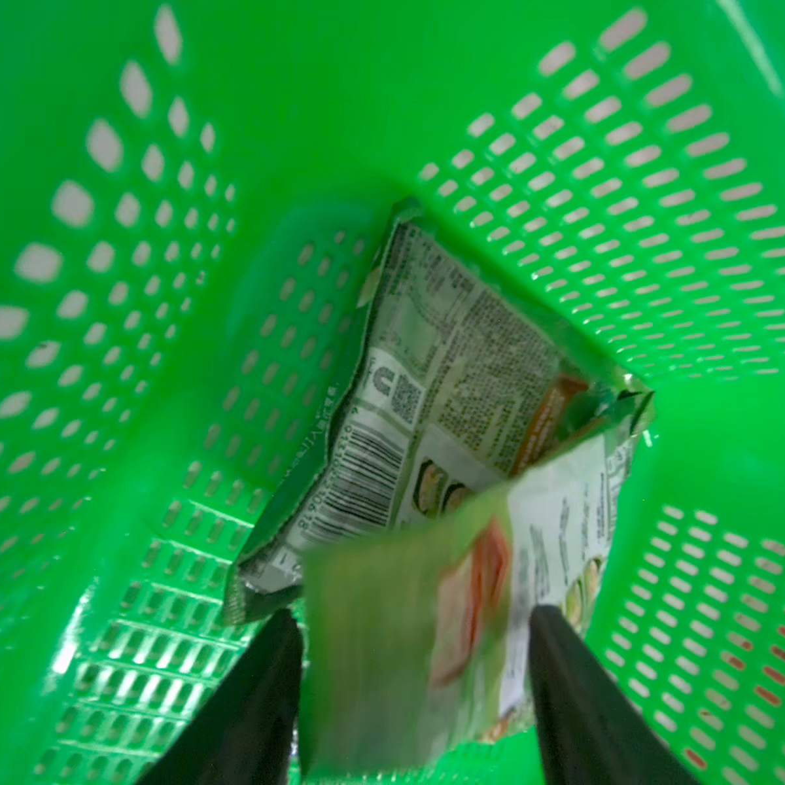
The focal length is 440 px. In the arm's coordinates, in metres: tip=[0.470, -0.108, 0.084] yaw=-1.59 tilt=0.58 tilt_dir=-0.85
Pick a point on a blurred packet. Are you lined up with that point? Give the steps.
Blurred packet: at (385, 680)
Going straight down, the gripper lands at: (415, 631)
Gap right in the picture ≈ -0.012 m
Gap up in the picture ≈ 0.001 m
Picture right, in the arm's axes = (cos(yaw), sin(yaw)) = (cos(-1.59), sin(-1.59)) = (-0.019, -1.000)
Picture up, in the arm's axes = (-sin(yaw), cos(yaw)) = (1.000, -0.019)
Move = gap right · picture right + gap up · picture up = -0.012 · (-0.019, -1.000) + 0.001 · (1.000, -0.019) = (0.001, 0.012) m
Goal = tip + move = (0.470, -0.108) + (0.001, 0.012) = (0.471, -0.096) m
Length of the move = √(0.001² + 0.012²) = 0.012 m
Lined up (within 0.02 m)? 0.012 < 0.02, so yes
